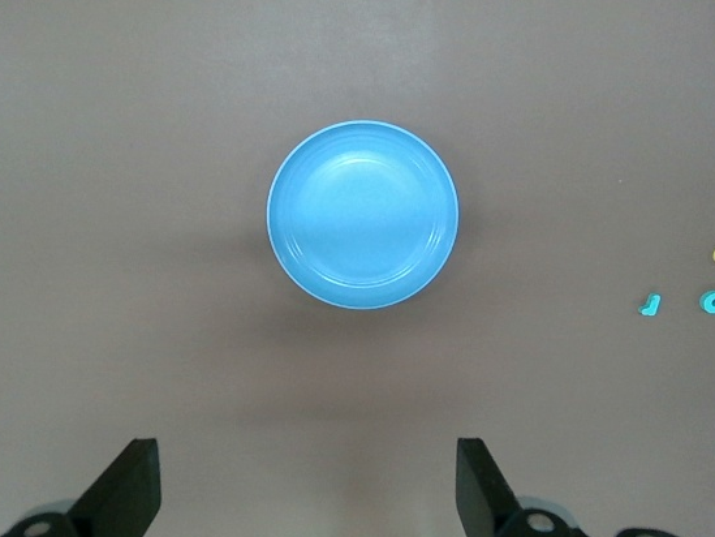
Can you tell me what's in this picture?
A round blue plate sits on a plain greyish surface, with a few small colourful pieces at the right and two dark gripper fingers at the bottom.

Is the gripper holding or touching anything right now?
No, its two fingers are open with nothing between them.

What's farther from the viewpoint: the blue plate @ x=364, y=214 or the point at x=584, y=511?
the point at x=584, y=511

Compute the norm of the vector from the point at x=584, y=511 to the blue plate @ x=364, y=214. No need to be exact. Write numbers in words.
forty-eight centimetres

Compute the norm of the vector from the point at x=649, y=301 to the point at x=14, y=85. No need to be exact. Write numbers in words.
seventy-two centimetres

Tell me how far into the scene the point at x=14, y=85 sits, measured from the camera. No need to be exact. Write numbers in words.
forty-nine centimetres

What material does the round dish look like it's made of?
Shiny plastic, by the look of it

